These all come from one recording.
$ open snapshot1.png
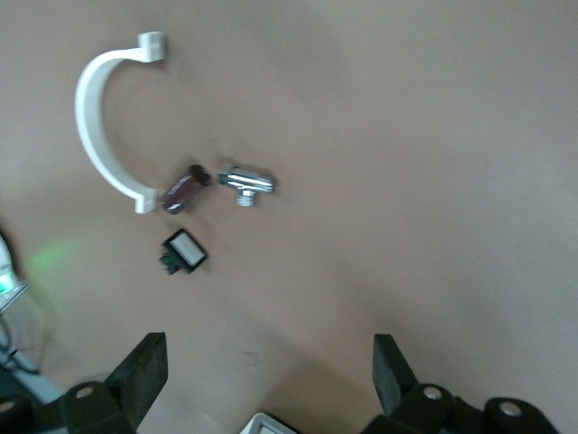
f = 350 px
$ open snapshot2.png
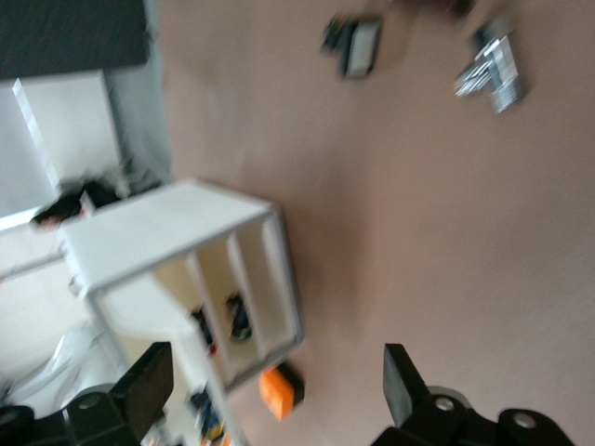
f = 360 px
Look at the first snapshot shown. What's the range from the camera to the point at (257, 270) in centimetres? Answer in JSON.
{"answer_cm": 43.3}

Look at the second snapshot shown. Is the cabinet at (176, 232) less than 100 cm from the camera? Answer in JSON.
{"answer": true}

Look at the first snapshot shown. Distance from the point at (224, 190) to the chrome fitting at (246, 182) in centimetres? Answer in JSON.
{"answer_cm": 4.4}

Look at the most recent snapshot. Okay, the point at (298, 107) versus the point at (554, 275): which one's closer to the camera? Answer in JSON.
{"answer": "point at (554, 275)"}

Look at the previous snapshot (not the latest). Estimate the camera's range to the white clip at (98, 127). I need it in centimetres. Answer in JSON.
{"answer_cm": 41.1}

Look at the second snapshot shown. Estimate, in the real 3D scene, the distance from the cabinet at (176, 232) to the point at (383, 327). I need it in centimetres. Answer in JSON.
{"answer_cm": 32.7}

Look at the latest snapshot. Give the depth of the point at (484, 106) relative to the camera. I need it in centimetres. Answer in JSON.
{"answer_cm": 28.3}

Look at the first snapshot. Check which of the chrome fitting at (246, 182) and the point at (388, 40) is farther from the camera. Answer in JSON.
{"answer": "chrome fitting at (246, 182)"}

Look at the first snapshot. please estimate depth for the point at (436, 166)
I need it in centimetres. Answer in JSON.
{"answer_cm": 32.2}

